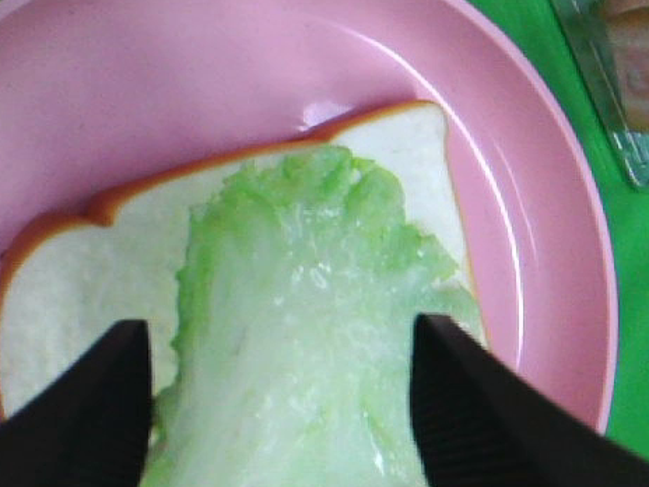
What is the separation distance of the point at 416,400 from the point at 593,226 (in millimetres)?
116

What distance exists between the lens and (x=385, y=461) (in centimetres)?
19.2

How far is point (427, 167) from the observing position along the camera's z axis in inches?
7.68

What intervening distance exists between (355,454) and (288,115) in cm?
9.3

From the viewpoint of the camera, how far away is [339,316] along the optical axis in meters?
0.183

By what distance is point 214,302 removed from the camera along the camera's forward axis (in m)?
0.169

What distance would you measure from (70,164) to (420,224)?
95mm

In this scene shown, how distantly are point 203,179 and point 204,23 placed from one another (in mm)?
43

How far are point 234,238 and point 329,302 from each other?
0.102 feet

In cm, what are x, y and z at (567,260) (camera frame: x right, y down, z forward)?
(7.4, 0.5, 21.9)

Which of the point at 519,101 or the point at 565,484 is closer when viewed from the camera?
the point at 565,484

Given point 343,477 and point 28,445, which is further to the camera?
point 343,477

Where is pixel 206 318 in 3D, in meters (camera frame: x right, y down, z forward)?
(-0.029, 0.018, 0.169)

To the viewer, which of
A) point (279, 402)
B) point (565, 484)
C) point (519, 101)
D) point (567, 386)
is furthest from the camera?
point (567, 386)

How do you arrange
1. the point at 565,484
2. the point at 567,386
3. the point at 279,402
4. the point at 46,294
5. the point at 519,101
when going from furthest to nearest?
the point at 567,386, the point at 519,101, the point at 279,402, the point at 46,294, the point at 565,484

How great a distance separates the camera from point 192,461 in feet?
0.563

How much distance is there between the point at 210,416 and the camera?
0.173m

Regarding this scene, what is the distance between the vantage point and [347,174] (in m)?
0.182

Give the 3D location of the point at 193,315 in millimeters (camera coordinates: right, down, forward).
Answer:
(-32, 17, 168)

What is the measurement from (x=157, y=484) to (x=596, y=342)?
134mm

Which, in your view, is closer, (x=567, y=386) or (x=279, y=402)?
(x=279, y=402)

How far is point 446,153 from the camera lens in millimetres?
199

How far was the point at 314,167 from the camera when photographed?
178 mm
